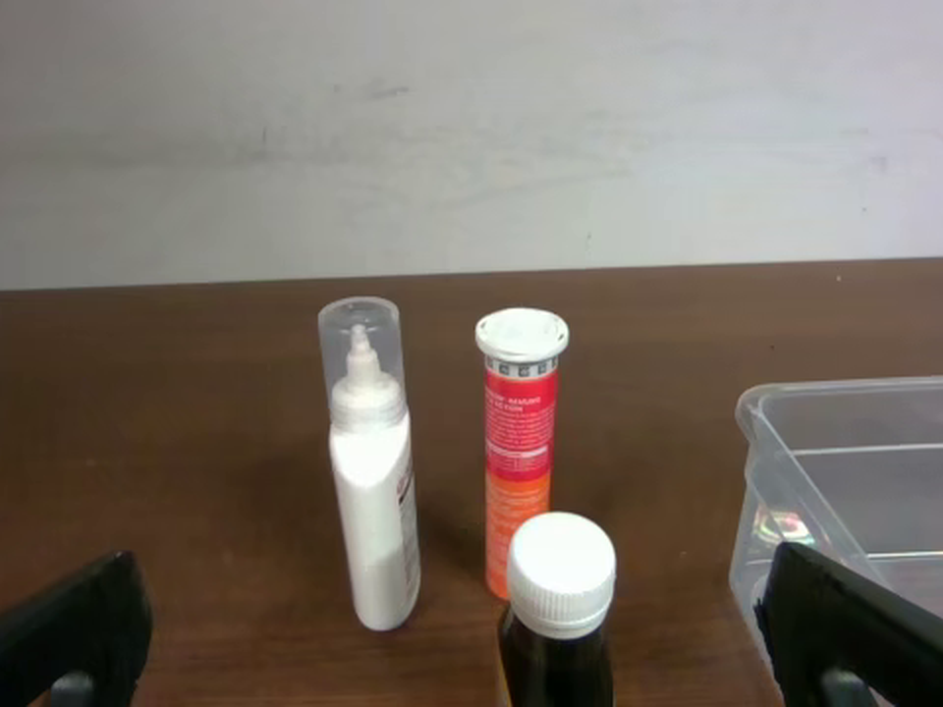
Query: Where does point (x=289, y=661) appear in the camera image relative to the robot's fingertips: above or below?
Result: Below.
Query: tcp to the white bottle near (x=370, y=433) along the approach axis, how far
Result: About 135 millimeters.
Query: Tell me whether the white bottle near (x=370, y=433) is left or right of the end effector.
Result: Left.
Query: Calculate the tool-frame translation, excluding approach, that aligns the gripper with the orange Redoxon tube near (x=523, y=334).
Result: Right: 23 millimeters; down: 25 millimeters.
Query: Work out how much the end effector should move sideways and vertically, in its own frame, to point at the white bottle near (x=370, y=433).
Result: Left: 34 millimeters; down: 62 millimeters.
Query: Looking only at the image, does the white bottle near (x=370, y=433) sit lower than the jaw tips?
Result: No.
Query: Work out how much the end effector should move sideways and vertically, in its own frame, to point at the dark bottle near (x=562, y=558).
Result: Right: 29 millimeters; down: 55 millimeters.
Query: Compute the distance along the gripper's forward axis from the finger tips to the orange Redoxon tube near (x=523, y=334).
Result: About 144 millimeters.
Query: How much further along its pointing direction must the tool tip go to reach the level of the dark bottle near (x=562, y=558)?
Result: About 62 millimeters.
